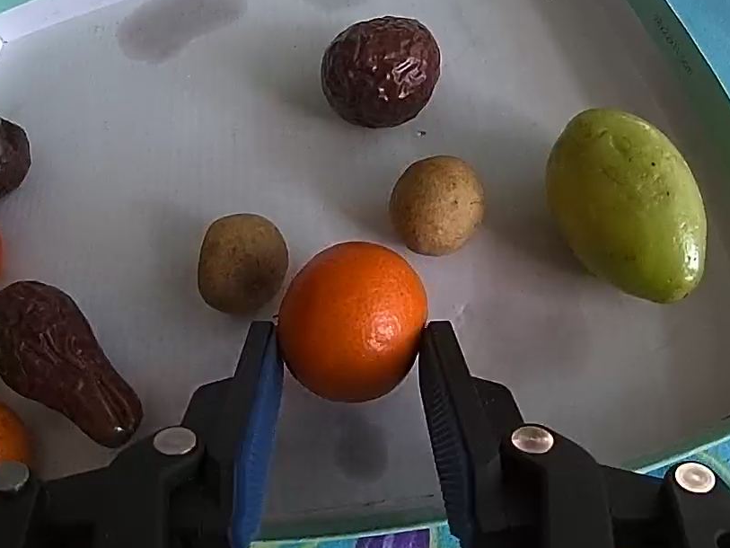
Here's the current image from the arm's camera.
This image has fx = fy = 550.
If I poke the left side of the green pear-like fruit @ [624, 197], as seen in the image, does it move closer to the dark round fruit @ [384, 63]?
No
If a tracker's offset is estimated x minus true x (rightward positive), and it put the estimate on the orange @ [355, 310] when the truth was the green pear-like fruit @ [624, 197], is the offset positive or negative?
Negative
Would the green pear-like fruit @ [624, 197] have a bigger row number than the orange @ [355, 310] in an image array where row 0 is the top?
No
